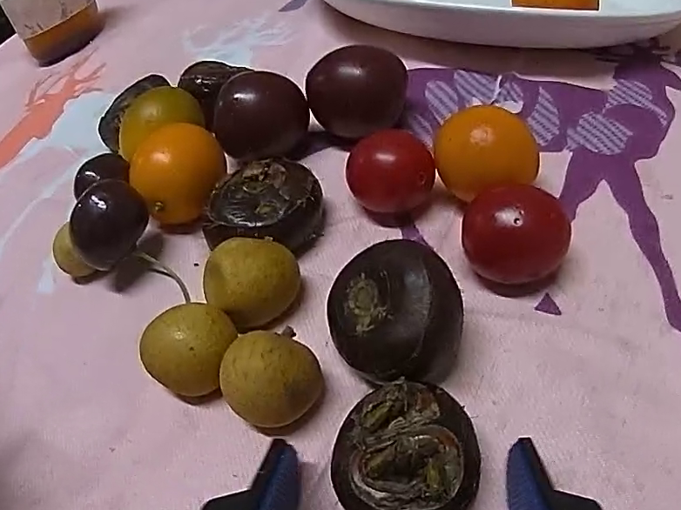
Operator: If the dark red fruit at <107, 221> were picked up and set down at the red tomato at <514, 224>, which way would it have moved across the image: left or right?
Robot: right
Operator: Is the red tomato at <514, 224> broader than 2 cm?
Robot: yes
